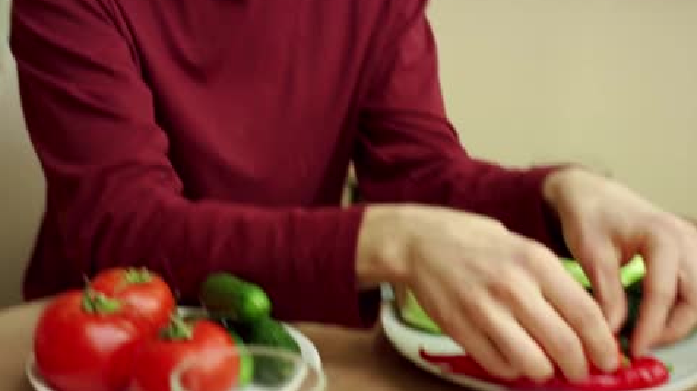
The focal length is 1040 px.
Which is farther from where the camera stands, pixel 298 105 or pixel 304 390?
pixel 298 105

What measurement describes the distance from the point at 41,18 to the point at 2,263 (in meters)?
0.58

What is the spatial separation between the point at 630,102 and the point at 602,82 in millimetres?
68

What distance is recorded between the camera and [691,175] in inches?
79.6

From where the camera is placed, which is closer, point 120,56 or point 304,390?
point 304,390

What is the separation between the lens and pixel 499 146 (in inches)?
88.1

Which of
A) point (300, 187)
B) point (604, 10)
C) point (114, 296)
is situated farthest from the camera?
point (604, 10)

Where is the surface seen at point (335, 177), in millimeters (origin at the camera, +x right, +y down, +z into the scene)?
(-17, -23, 1305)

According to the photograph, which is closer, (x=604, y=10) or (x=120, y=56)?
(x=120, y=56)

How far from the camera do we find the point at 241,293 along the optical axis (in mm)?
802

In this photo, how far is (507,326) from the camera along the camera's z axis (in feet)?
2.42

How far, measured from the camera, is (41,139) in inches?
40.3

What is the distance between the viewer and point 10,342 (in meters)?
0.87

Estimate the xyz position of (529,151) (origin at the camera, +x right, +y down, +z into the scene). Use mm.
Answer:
(382, -94, 2196)

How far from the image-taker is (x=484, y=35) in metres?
2.19

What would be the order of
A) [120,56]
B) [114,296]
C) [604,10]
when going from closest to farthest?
[114,296] < [120,56] < [604,10]

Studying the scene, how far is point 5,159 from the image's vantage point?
4.81ft

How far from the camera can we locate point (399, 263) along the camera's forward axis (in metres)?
0.81

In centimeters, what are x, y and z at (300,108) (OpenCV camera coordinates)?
(-6, -10, 122)

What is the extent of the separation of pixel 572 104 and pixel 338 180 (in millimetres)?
944

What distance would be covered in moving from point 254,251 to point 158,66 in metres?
0.33

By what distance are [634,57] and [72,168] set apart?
1352 mm

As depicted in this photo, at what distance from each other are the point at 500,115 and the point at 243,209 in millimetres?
1397
